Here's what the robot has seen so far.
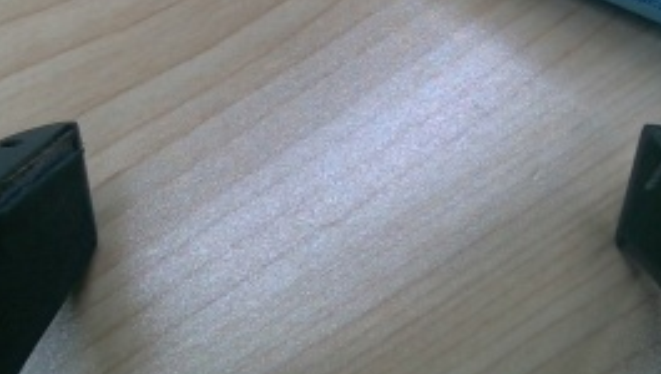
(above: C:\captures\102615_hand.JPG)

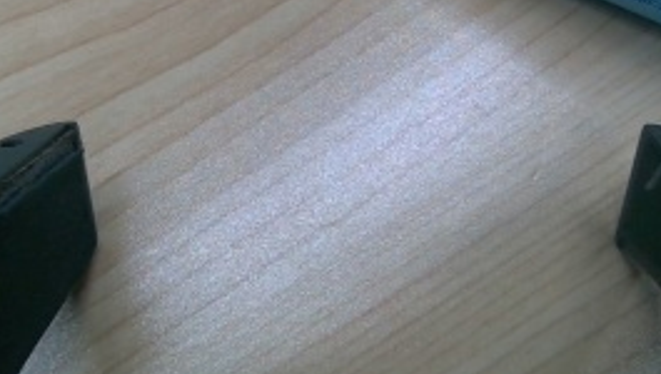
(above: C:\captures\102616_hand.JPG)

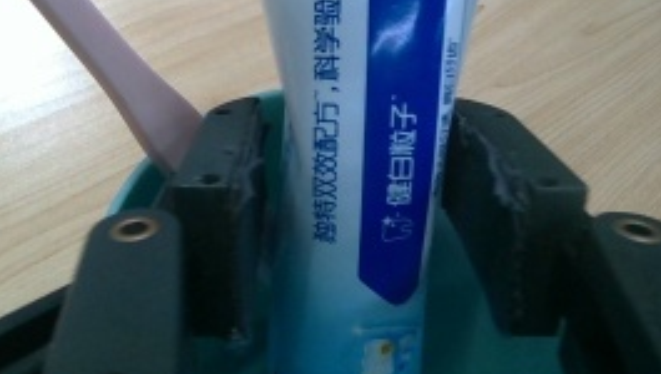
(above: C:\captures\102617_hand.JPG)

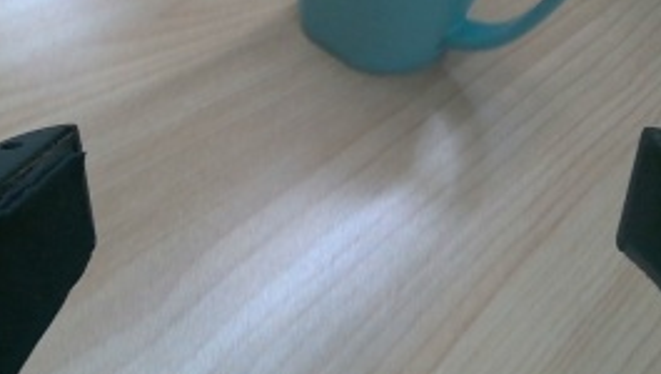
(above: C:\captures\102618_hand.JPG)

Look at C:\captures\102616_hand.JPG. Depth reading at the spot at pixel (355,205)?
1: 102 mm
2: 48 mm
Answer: 1
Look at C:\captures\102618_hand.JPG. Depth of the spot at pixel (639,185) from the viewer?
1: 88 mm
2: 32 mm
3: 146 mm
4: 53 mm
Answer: 1
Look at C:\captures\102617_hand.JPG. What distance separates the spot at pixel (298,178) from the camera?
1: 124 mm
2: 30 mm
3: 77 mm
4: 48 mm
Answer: 3
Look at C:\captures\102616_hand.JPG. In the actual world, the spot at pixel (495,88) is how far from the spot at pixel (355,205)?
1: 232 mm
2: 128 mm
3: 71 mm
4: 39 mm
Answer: 4
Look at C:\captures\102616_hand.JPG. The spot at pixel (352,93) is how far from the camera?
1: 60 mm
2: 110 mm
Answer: 2
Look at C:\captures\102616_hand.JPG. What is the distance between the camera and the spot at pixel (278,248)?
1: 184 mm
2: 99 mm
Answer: 2
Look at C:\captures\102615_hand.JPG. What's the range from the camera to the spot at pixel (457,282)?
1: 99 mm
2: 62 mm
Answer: 1
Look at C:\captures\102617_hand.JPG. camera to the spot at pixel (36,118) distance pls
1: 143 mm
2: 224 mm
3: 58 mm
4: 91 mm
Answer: 2
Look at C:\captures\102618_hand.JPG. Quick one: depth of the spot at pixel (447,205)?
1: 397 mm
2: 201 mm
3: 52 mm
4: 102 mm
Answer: 2
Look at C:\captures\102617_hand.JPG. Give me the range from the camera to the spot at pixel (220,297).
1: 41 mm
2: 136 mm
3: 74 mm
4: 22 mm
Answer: 3
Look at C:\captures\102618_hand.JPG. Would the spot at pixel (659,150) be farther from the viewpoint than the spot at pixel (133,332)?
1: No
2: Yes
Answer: 1
